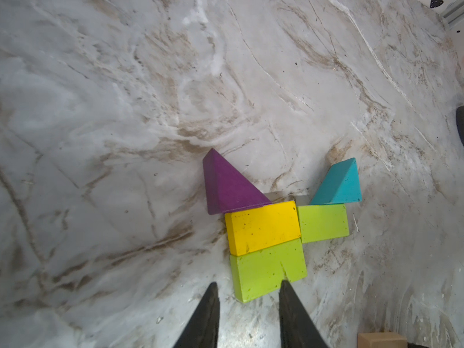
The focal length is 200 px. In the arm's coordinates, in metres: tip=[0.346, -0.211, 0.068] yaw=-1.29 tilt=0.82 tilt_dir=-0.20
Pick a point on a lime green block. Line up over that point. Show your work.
Lime green block: at (260, 268)
Going straight down, the gripper lands at: (214, 271)
Gap right in the image ≈ 0.031 m
Gap up in the image ≈ 0.002 m
Image right, in the arm's axes = (cos(yaw), sin(yaw)) = (cos(-1.29), sin(-1.29)) = (0.277, -0.961)
Image up, in the arm's axes = (-sin(yaw), cos(yaw)) = (0.961, 0.277)
Move = gap right × image right + gap up × image up = 0.031 × (0.277, -0.961) + 0.002 × (0.961, 0.277) = (0.011, -0.029) m
New position = tip + move = (0.346, -0.211) + (0.011, -0.029) = (0.357, -0.240) m
Distance to move = √(0.011² + (-0.029)²) = 0.031 m
Lined up to begin with (within 0.02 m)? 0.031 ≥ 0.02, so no
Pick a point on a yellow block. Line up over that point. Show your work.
Yellow block: at (266, 226)
Going straight down, the gripper lands at: (214, 271)
Gap right in the image ≈ 0.036 m
Gap up in the image ≈ 0.029 m
Image right, in the arm's axes = (cos(yaw), sin(yaw)) = (cos(-1.29), sin(-1.29)) = (0.277, -0.961)
Image up, in the arm's axes = (-sin(yaw), cos(yaw)) = (0.961, 0.277)
Move = gap right × image right + gap up × image up = 0.036 × (0.277, -0.961) + 0.029 × (0.961, 0.277) = (0.038, -0.027) m
New position = tip + move = (0.346, -0.211) + (0.038, -0.027) = (0.384, -0.238) m
Distance to move = √(0.038² + (-0.027)²) = 0.047 m
Lined up to begin with (within 0.02 m)? 0.047 ≥ 0.02, so no
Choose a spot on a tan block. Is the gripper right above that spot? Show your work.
Tan block: at (394, 337)
Going straight down, the gripper lands at: (214, 271)
Gap right in the image ≈ 0.186 m
Gap up in the image ≈ -0.071 m
Image right, in the arm's axes = (cos(yaw), sin(yaw)) = (cos(-1.29), sin(-1.29)) = (0.277, -0.961)
Image up, in the arm's axes = (-sin(yaw), cos(yaw)) = (0.961, 0.277)
Move = gap right × image right + gap up × image up = 0.186 × (0.277, -0.961) + (-0.071) × (0.961, 0.277) = (-0.017, -0.198) m
New position = tip + move = (0.346, -0.211) + (-0.017, -0.198) = (0.329, -0.409) m
Distance to move = √((-0.017)² + (-0.198)²) = 0.199 m
Lined up (within 0.02 m)? 0.199 ≥ 0.02, so no
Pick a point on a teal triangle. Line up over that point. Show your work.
Teal triangle: at (340, 187)
Going straight down, the gripper lands at: (214, 271)
Gap right in the image ≈ 0.104 m
Gap up in the image ≈ 0.063 m
Image right, in the arm's axes = (cos(yaw), sin(yaw)) = (cos(-1.29), sin(-1.29)) = (0.277, -0.961)
Image up, in the arm's axes = (-sin(yaw), cos(yaw)) = (0.961, 0.277)
Move = gap right × image right + gap up × image up = 0.104 × (0.277, -0.961) + 0.063 × (0.961, 0.277) = (0.089, -0.082) m
New position = tip + move = (0.346, -0.211) + (0.089, -0.082) = (0.435, -0.293) m
Distance to move = √(0.089² + (-0.082)²) = 0.121 m
Lined up to begin with (within 0.02 m)? 0.121 ≥ 0.02, so no
